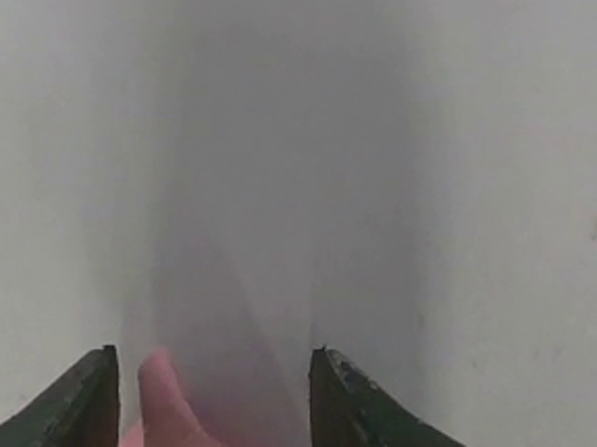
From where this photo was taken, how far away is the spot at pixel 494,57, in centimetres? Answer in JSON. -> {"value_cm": 14.4}
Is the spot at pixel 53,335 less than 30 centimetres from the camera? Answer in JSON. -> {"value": true}
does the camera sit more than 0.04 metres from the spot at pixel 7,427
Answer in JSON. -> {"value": true}
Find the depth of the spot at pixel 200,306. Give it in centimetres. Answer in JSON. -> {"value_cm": 15.6}
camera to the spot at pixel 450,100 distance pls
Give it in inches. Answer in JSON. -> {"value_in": 5.7}
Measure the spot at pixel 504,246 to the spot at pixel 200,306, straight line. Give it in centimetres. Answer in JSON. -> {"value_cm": 5.7}
